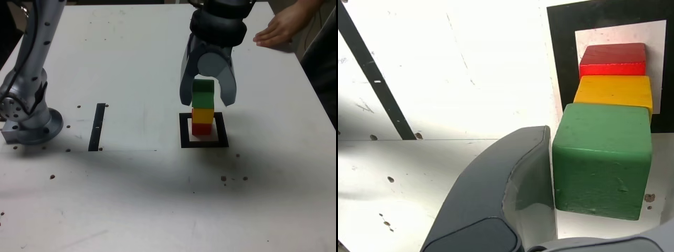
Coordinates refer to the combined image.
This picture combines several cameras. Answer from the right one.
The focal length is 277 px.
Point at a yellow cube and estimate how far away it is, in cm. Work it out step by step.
Position in the image: (613, 92)
Edges: (579, 83), (652, 96)
Size in the image = √((652 − 579)² + (96 − 83)²) = 74 px
Real size ≈ 4.3 cm
Depth = focal length × real size ÷ size in the image = 277 × 4.3 ÷ 74 = 16.1 cm
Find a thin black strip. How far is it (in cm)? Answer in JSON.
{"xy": [365, 63], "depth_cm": 25.8}
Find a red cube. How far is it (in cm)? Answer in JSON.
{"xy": [613, 59], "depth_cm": 17.4}
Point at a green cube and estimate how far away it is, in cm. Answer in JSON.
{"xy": [602, 161], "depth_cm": 10.6}
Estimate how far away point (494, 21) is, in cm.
20.8
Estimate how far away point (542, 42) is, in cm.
20.9
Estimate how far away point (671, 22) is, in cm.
18.2
